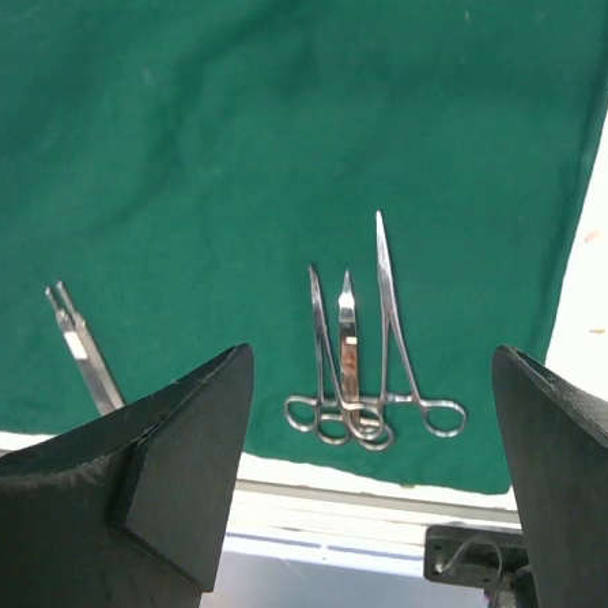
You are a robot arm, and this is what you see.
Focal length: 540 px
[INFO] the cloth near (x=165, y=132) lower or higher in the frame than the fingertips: higher
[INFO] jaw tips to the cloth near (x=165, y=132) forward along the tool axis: 5.1 inches
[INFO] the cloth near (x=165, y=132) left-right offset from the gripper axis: left by 3.8 inches
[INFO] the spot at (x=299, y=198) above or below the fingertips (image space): above
